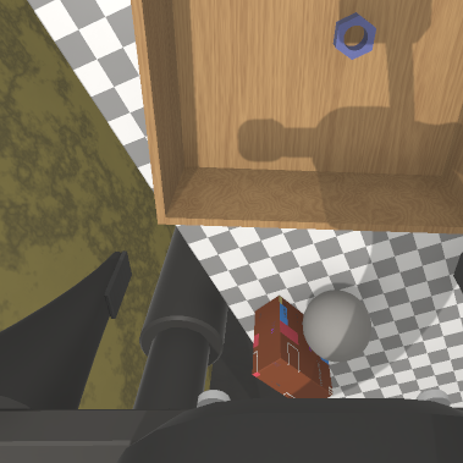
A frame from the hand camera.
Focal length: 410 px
- Estimate the distance between the fingertips and the bin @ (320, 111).
- 22.0 cm
- How far forward along the gripper's axis does the box @ (287, 353) sit relative to the gripper's fingertips?
- 14.5 cm
- Distance, please: fingertips to the ball.
- 27.9 cm
- Distance-wise, which is closer to the fingertips: the spot at pixel (265, 348) or the nut?
- the nut
